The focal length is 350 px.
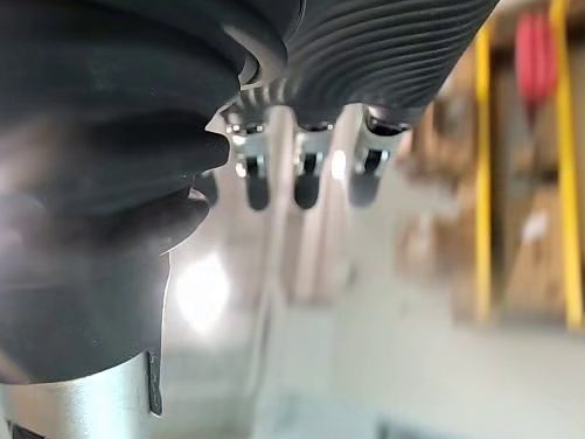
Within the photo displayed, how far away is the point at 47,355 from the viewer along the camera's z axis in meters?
0.066

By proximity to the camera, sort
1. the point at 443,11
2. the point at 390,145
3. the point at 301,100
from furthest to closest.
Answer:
the point at 390,145 > the point at 301,100 > the point at 443,11

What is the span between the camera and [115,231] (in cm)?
5.8

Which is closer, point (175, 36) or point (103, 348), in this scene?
point (175, 36)

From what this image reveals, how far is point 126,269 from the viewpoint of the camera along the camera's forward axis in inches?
2.46

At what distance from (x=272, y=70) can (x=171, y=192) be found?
0.098 feet

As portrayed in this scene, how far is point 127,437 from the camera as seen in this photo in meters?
0.087

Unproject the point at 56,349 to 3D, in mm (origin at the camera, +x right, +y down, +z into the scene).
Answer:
(-48, 26, 66)

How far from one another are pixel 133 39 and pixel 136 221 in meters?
0.030

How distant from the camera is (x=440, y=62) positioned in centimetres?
7.8

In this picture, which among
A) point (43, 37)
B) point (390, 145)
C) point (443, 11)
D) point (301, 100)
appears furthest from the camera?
point (390, 145)

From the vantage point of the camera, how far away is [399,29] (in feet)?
0.217

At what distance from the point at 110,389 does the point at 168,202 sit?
0.158ft

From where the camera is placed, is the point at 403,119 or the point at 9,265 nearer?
the point at 9,265

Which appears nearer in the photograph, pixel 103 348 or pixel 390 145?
pixel 103 348

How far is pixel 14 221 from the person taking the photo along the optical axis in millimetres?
51

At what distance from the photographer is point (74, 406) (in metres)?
0.075

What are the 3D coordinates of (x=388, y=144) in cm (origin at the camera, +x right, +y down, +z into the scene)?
(3.5, -2.8, 13.6)

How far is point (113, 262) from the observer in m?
0.060

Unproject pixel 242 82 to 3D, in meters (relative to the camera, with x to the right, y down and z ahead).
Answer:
(-0.010, -0.026, 0.069)

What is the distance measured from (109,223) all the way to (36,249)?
0.011 metres

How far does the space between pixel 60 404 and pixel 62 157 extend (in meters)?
0.060
